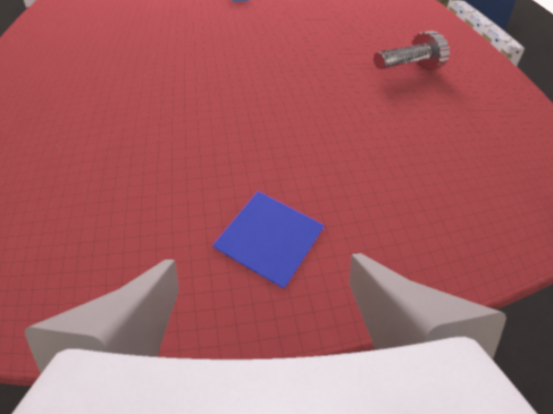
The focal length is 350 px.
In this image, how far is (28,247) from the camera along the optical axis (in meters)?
0.211

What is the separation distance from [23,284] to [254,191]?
7.24 inches

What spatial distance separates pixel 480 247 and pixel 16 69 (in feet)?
1.888

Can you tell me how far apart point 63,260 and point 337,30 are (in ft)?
1.395

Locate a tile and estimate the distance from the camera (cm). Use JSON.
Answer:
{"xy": [269, 238], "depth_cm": 22.8}

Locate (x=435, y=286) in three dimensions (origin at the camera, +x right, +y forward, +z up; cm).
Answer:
(10.7, 21.4, -5.4)

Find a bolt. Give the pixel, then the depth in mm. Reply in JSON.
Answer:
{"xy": [425, 50], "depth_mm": 352}

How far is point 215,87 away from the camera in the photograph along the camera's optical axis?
329 mm

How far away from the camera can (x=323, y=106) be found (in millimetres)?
319

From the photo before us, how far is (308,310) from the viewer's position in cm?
20.2

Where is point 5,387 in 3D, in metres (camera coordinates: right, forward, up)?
(-0.727, 0.651, -0.505)

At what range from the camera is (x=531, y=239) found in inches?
9.37

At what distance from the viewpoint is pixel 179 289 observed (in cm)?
20.5

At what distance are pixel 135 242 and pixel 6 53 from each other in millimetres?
456

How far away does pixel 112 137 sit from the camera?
0.923 ft

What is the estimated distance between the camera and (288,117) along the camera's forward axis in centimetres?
30.6
